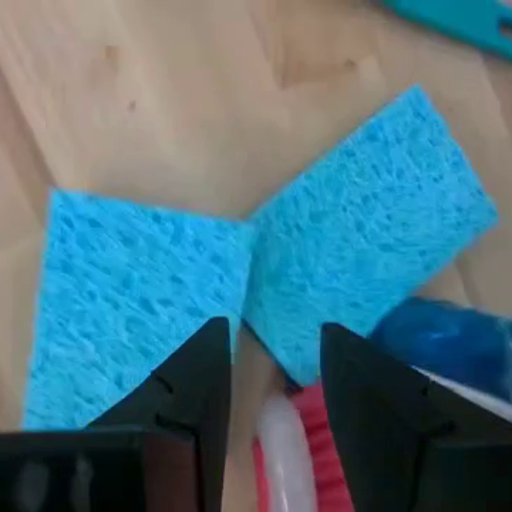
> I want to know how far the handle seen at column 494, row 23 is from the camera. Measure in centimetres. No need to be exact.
18
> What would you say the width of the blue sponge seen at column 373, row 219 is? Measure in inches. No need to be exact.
2
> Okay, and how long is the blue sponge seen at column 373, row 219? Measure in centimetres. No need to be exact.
10
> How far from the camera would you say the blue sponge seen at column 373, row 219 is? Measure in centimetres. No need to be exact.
17
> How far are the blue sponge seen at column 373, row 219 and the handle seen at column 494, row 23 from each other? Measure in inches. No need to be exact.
4
